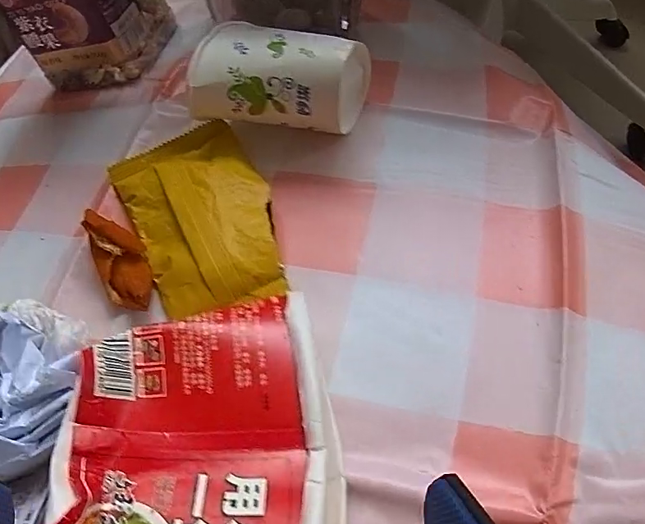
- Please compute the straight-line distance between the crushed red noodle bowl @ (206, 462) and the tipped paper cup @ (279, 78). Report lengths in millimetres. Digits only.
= 184
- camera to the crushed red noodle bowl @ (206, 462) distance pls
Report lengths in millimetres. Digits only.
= 153
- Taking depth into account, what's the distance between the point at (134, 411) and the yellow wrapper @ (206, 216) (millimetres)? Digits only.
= 111
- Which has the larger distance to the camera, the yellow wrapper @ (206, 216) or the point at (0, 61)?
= point at (0, 61)
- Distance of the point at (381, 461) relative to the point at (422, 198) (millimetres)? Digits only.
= 130
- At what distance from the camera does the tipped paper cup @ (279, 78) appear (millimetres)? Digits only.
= 244
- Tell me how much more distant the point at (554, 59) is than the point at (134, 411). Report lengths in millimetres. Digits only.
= 436
